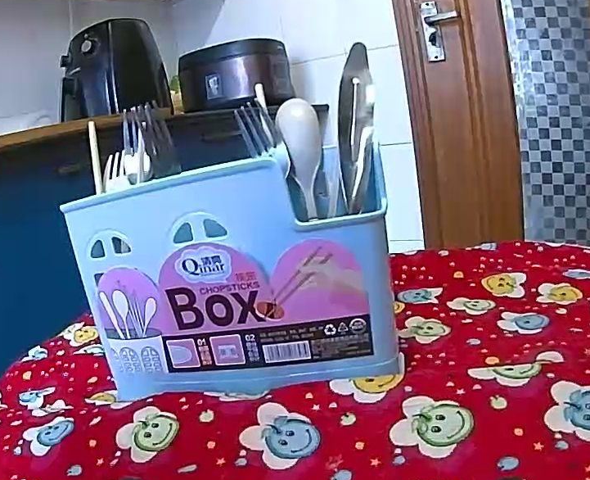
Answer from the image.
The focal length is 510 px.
Quick one: depth of the spot at [376, 24]? Answer in metres. Roughly is fine.
1.4 metres

Has the spot at [475, 20] got more than 0.8 metres of space between it and the camera?
Yes

Estimate, in the real 3D scene, the distance from the spot at [458, 407] to the spot at [344, 13]. Answer in metres. Roughly is fine.
1.4 metres

